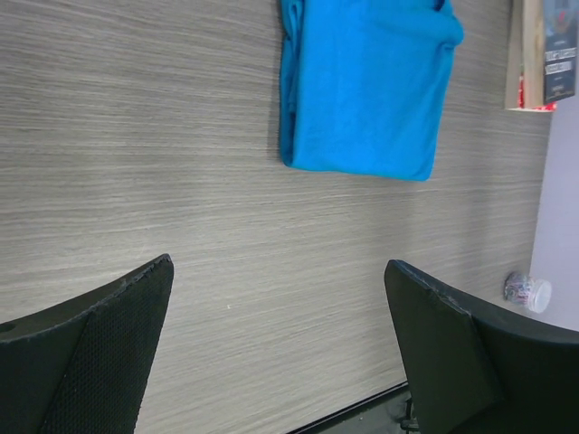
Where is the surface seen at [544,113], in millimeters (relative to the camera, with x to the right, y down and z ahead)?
(454, -189, 628)

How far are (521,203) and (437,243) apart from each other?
0.239 metres

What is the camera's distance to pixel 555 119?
2.147 feet

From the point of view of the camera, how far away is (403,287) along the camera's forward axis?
127mm

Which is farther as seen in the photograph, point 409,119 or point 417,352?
point 409,119

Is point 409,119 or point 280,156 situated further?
point 409,119

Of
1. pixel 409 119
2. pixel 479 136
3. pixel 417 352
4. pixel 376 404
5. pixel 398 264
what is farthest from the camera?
pixel 479 136

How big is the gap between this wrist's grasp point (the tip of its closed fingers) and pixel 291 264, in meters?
0.239

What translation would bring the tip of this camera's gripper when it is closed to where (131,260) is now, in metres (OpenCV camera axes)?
(-0.130, 0.017, 0.148)

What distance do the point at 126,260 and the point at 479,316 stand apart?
280 mm

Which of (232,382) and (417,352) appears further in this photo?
(232,382)

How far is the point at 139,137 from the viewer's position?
0.941ft

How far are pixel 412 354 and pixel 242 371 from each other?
0.293 m

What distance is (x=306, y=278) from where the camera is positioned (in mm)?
399

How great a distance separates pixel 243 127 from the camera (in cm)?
33.3

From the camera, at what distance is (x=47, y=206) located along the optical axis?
260mm

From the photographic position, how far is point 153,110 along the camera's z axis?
0.949 feet

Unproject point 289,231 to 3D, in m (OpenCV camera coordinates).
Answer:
(-0.001, 0.013, 0.377)

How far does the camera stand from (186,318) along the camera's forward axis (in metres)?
0.331

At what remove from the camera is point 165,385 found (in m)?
0.330

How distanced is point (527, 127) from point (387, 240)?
1.210ft

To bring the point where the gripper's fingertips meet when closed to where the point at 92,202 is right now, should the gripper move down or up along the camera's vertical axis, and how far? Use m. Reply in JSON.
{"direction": "up", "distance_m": 0.031}

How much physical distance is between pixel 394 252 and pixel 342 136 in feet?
0.624

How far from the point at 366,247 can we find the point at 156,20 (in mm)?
323

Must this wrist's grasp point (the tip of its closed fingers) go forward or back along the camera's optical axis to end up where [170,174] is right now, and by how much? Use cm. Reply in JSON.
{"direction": "forward", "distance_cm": 15.5}

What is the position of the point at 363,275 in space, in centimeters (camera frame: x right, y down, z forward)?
(9.1, 7.1, 44.6)

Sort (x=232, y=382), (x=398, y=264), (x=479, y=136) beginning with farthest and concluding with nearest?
1. (x=479, y=136)
2. (x=232, y=382)
3. (x=398, y=264)
